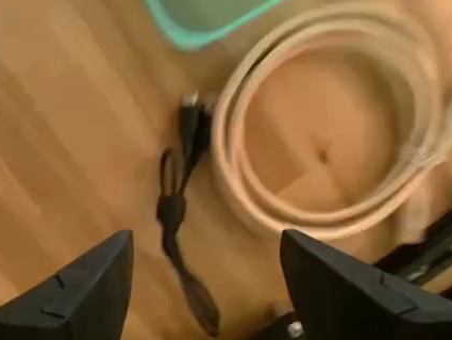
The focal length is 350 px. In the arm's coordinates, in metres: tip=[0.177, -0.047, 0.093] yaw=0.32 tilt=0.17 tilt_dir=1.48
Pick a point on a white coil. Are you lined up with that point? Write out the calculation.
White coil: pixel (333, 119)
Where the gripper would land: (185, 178)
Error right in the picture ≈ 0.095 m
Error up in the picture ≈ 0.037 m
Picture right, in the arm's axes = (cos(yaw), sin(yaw)) = (cos(0.32), sin(0.32)) = (0.949, 0.315)
Picture up, in the arm's axes = (-sin(yaw), cos(yaw)) = (-0.315, 0.949)
Move = error right × picture right + error up × picture up = 0.095 × (0.949, 0.315) + 0.037 × (-0.315, 0.949) = (0.079, 0.065) m
New position = tip + move = (0.177, -0.047) + (0.079, 0.065) = (0.256, 0.018) m
Distance to move = √(0.079² + 0.065²) = 0.102 m
Lined up (within 0.02 m)? 0.102 ≥ 0.02, so no
